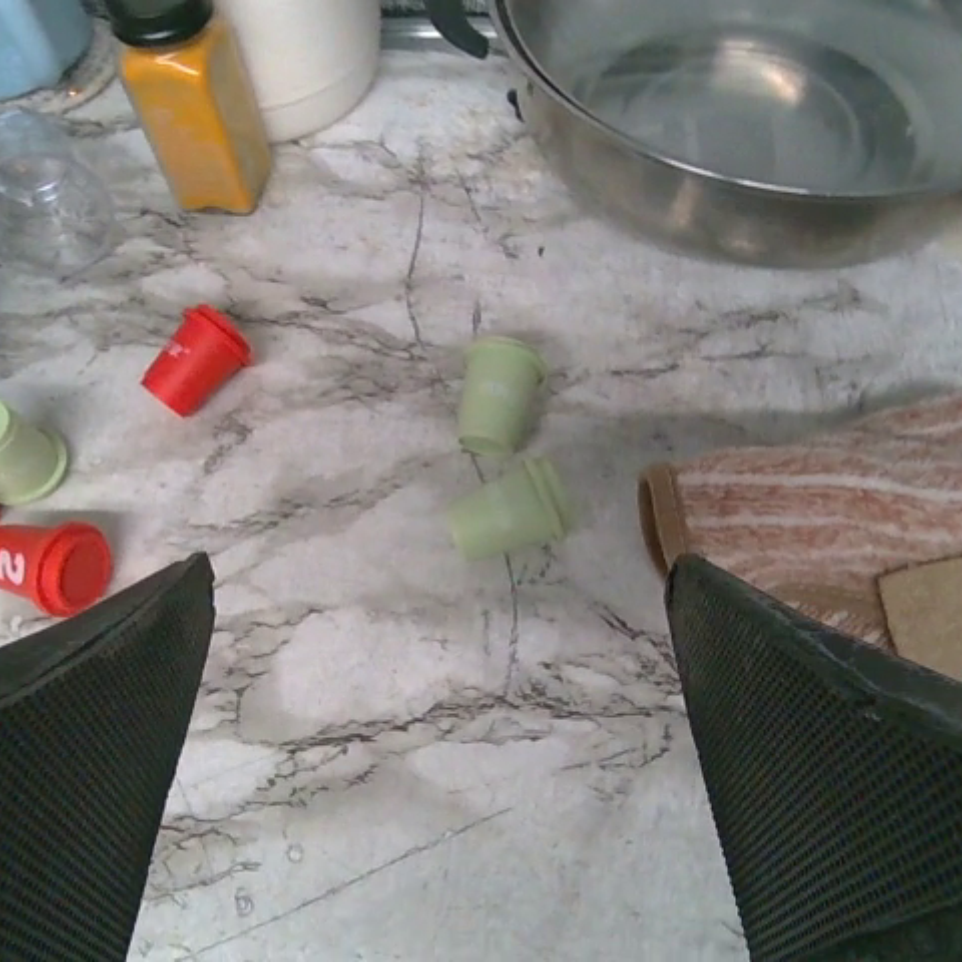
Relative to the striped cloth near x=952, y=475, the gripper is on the left.
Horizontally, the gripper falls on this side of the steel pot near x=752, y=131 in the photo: left
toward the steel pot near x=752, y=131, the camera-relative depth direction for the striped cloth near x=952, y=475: farther
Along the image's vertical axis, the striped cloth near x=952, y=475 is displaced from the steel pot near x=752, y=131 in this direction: down.
